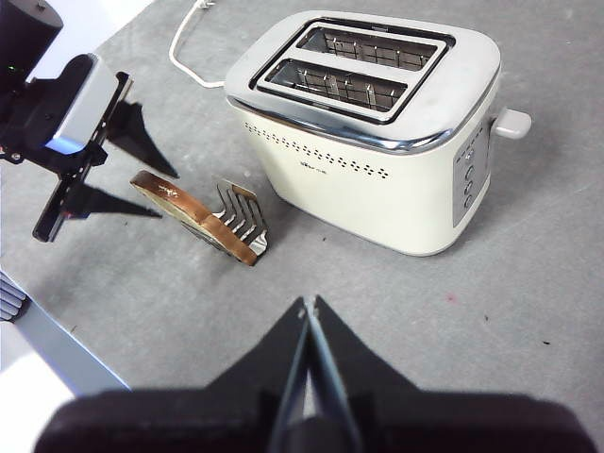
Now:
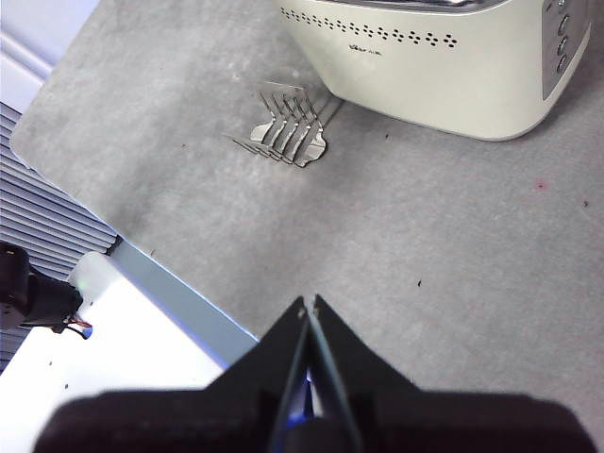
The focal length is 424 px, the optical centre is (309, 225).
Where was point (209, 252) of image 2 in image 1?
[136, 333]
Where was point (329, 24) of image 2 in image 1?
[286, 143]
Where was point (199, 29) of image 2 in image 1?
[160, 120]
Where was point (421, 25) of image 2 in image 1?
[361, 158]
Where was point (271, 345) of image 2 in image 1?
on the gripper
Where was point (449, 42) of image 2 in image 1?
[382, 174]
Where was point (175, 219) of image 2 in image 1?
[104, 296]
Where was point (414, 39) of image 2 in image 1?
[355, 167]
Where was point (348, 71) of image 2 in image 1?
[297, 181]
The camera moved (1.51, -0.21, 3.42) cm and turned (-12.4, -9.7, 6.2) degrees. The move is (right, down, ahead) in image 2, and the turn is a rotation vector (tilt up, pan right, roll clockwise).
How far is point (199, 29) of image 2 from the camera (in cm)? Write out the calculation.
Same point in image 1: (160, 120)
Lens distortion: small
Corrected for the turn = (160, 120) rotated by (12.4, 9.7, -6.2) degrees = (213, 37)
Parallax in x = 213 − 199 = 14 px
Pixels from centre = 213 − 309 = -96 px
Depth = (focal length × move right − pixels from centre × move ahead) / parallax = (424 × 1.51 − (-96) × 3.42) / 14 = (640.24 − (-328.32)) / 14 = 968.56 / 14 = 69.2 cm
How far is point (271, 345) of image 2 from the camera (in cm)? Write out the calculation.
Same point in image 1: it moves with the camera, so can't triangulate
Depth ≈ 9.6 cm
